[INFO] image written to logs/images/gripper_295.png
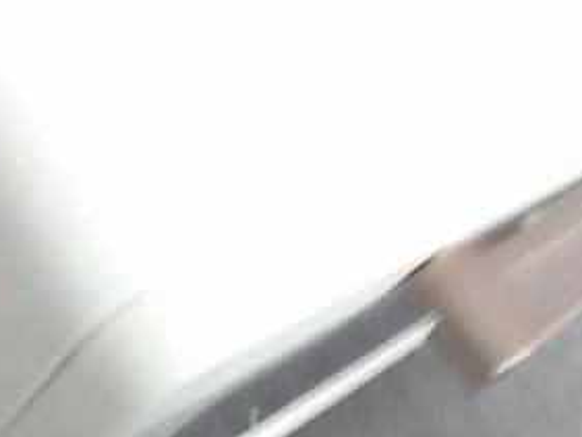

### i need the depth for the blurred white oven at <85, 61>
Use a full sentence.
The distance between the lens and the blurred white oven at <85, 61> is 13 cm.

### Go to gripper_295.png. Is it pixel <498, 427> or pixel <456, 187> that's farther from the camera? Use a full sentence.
Between pixel <456, 187> and pixel <498, 427>, the one that lies farther from the camera is pixel <498, 427>.

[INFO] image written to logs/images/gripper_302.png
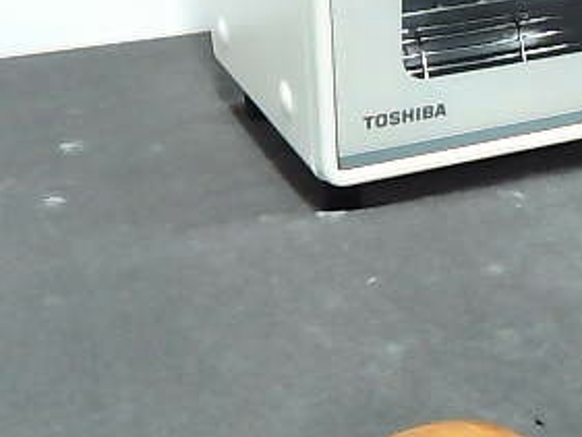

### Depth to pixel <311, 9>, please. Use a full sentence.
In camera coordinates, pixel <311, 9> has a depth of 41 cm.

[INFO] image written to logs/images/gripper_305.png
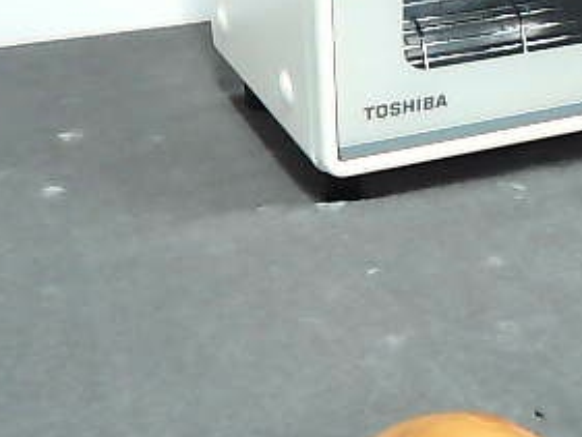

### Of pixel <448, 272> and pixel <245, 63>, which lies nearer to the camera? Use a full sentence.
Looking at pixel <448, 272> and pixel <245, 63>, the camera sits closer to pixel <448, 272>.

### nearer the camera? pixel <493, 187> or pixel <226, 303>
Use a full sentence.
Comparing pixel <493, 187> with pixel <226, 303>, the nearer to the camera is pixel <226, 303>.

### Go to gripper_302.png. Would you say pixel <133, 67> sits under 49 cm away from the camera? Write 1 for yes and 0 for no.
0

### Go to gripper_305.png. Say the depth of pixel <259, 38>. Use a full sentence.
Pixel <259, 38> lies at roughly 50 cm from the camera.

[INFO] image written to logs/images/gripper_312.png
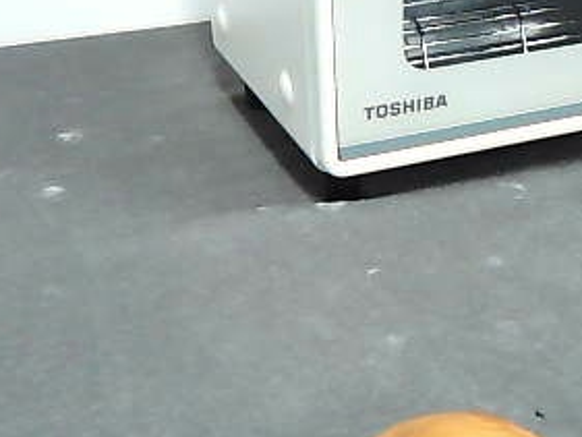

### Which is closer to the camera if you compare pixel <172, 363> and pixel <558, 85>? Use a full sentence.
Pixel <172, 363> and pixel <558, 85> differ in depth, and the closer of them is pixel <172, 363>.

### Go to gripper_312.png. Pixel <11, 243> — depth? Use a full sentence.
Pixel <11, 243> lies at roughly 45 cm from the camera.

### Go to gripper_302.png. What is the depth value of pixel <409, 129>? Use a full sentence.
The scene depth at pixel <409, 129> is 45 cm.

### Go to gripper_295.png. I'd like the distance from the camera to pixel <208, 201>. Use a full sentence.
In camera coordinates, pixel <208, 201> has a depth of 13 cm.

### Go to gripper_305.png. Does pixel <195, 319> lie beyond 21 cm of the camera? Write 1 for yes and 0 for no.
1

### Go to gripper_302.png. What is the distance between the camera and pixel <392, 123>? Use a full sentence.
Looking through the camera, pixel <392, 123> is about 44 cm away.

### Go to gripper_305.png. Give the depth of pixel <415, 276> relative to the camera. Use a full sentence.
The camera is separated from pixel <415, 276> by 40 cm.

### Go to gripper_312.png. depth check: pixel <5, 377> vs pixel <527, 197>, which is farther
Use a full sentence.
Of the pair pixel <5, 377> and pixel <527, 197>, the one farther out is pixel <527, 197>.

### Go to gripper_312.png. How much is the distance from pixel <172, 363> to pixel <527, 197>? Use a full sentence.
Pixel <172, 363> and pixel <527, 197> are 20 cm apart.

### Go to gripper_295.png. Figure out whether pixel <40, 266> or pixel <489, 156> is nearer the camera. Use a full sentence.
Of pixel <489, 156> and pixel <40, 266>, the lower depth value goes to pixel <40, 266>.

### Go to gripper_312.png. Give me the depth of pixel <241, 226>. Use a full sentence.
Looking through the camera, pixel <241, 226> is about 45 cm away.

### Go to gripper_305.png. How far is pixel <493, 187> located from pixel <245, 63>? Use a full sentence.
The 3D distance between pixel <493, 187> and pixel <245, 63> comes to 16 cm.

